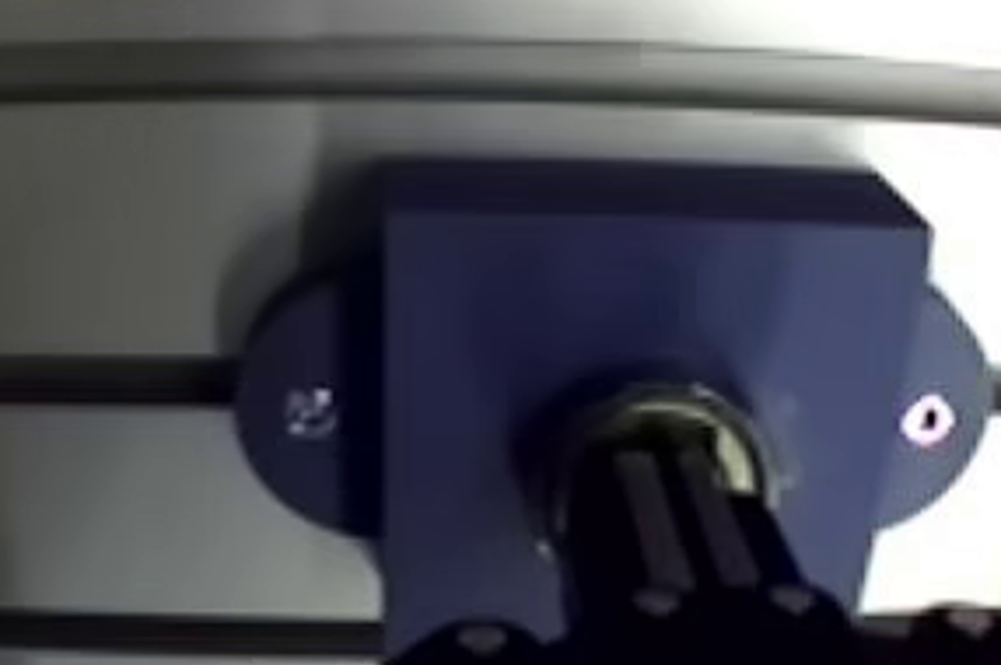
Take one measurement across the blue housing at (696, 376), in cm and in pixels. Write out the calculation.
Real size ≈ 11.6 cm
Endpoints: (237, 422), (979, 348)
Apparent size = √((979 − 237)² + (422 − 348)²) = 746 px
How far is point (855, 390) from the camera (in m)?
0.18
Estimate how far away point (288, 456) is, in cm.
20.3
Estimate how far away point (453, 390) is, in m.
0.18
